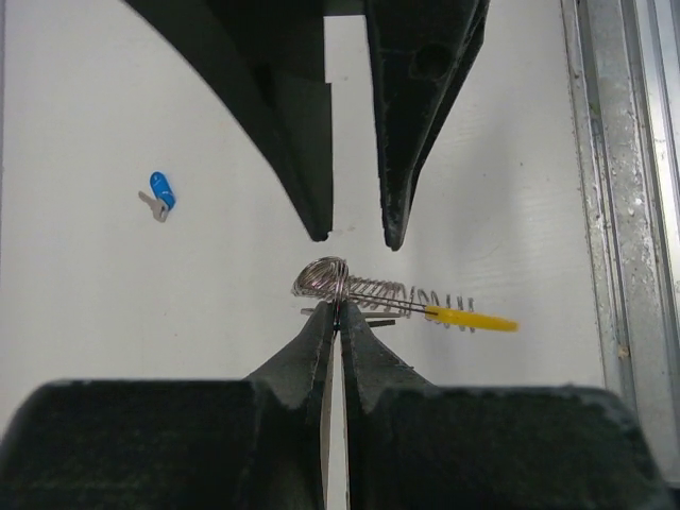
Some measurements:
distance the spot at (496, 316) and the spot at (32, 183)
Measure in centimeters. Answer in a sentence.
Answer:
I get 59.7 cm.
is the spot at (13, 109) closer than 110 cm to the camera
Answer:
Yes.
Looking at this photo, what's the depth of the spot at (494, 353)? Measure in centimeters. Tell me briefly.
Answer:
Around 32.9 cm.
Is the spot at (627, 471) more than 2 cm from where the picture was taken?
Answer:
Yes.
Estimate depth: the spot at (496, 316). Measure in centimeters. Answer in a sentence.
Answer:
That's 33.0 cm.
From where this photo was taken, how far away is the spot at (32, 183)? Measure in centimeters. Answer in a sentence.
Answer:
Its depth is about 55.0 cm.
